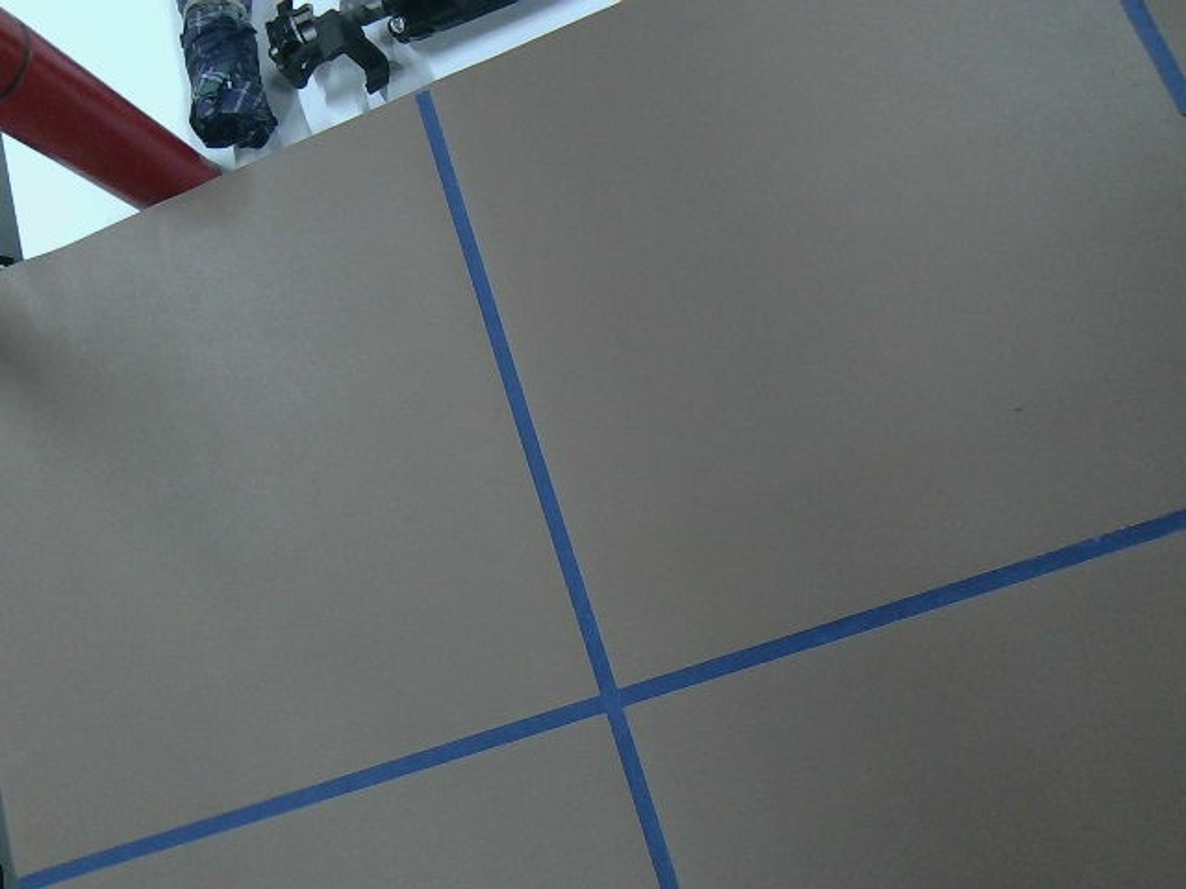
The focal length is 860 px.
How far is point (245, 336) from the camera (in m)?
0.56
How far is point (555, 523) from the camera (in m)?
0.50
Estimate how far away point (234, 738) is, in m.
0.52
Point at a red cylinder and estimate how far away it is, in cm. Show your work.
Position in the image: (60, 110)
Edges: (59, 160), (110, 91)
Size in the image = √((110 - 59)² + (160 - 91)²) = 86 px
Physical size ≈ 5.6 cm
Distance = focal length × physical size / size in the image = 860 × 5.6 / 86 = 56.0 cm
